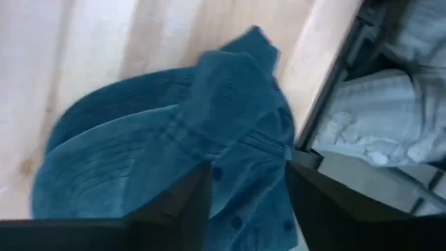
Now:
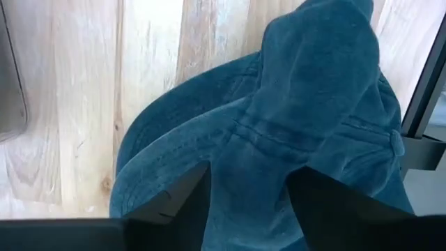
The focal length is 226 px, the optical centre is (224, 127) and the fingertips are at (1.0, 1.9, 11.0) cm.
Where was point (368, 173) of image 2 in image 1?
[264, 175]
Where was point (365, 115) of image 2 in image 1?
[266, 132]
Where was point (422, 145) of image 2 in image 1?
[309, 158]
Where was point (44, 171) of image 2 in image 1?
out of view
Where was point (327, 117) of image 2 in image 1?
[231, 131]
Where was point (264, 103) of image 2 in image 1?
[189, 113]
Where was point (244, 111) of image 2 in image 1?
[174, 116]
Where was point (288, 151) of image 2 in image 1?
[199, 152]
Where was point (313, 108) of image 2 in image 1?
[221, 124]
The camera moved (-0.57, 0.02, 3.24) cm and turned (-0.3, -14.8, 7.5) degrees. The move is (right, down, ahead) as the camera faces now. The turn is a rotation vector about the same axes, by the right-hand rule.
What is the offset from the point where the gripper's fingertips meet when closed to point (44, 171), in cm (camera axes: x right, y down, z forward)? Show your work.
Same point in image 1: out of view, so can't triangulate
Depth ≈ 20.6 cm
Right of the camera ≈ -16.6 cm
Down from the camera ≈ 4.0 cm
Offset = (right, down, depth) - fingertips = (-16.6, 4.0, 20.6) - (1.0, 1.9, 11.0) = (-17.6, 2.1, 9.6) cm
Between the fingers? no
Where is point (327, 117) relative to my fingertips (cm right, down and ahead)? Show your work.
Same point in image 1: (231, 131)
Lens distortion: small
With the camera's turn undone = (231, 131) rotated by (0.3, 14.8, -7.5) degrees = (291, 125)
Shift in x = 291 - 327 = -36 px
Pixels from centre = 291 - 224 = 67 px
Depth = (focal length * move right - pixels from centre * move ahead) / shift = (226 * (-0.57) - 67 * 3.24) / (-36) = (-128.82 - 217.08) / (-36) = -345.9 / (-36) = 9.6 cm
Right of the camera = (x - centre x) * depth / focal length = (327 - 224) * 9.6 / 226 = 4.4 cm
Down from the camera = (y - centre y) * depth / focal length = (117 - 127) * 9.6 / 226 = -0.4 cm
Offset = (right, down, depth) - fingertips = (4.4, -0.4, 9.6) - (1.0, 1.9, 11.0) = (3.4, -2.3, -1.4) cm
Between the fingers? no
